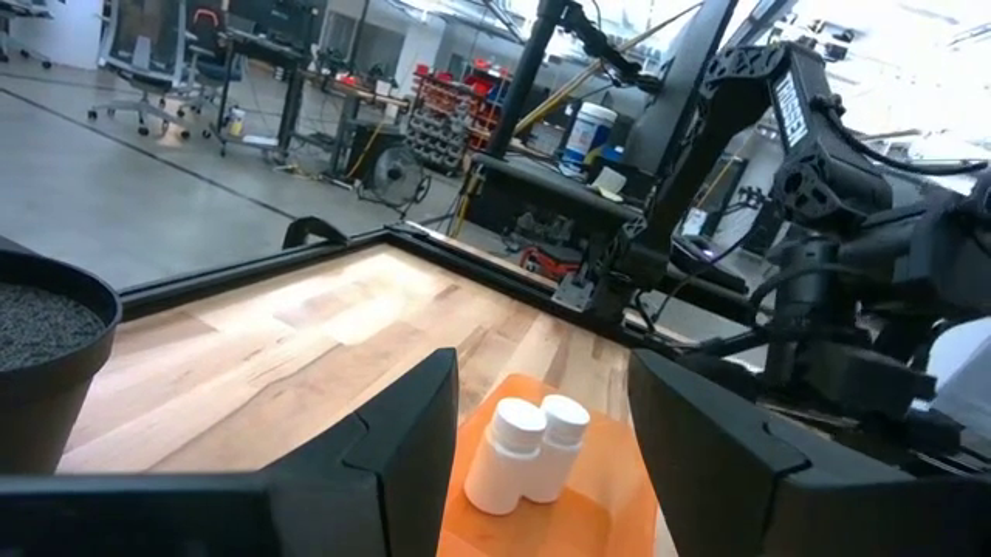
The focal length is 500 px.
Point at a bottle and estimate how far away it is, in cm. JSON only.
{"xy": [507, 454], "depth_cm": 32.3}
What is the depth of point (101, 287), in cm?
26.5
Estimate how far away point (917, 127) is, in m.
4.086
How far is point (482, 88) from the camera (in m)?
3.880
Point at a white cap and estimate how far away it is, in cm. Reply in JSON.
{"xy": [565, 412], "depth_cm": 35.6}
